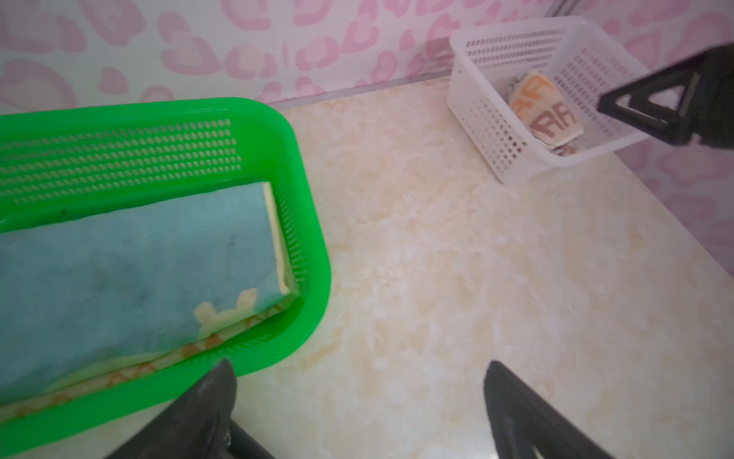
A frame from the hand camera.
<question>Is the green basket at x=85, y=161 higher or lower than the gripper's aim point in the wrist camera, and by what distance, in centimetres?</question>
<answer>From the hand camera's perspective, the green basket is offset from the gripper centerline by 2.4 centimetres up.</answer>
<question>Is the light blue towel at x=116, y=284 at a distance of less than 49 centimetres from the tips of the gripper fingers?</question>
<answer>yes</answer>
<question>sideways move needed to align with the green basket, in centimetres?</question>
<answer>The TCP must translate sideways to align with the green basket, by 29.3 centimetres to the left.</answer>
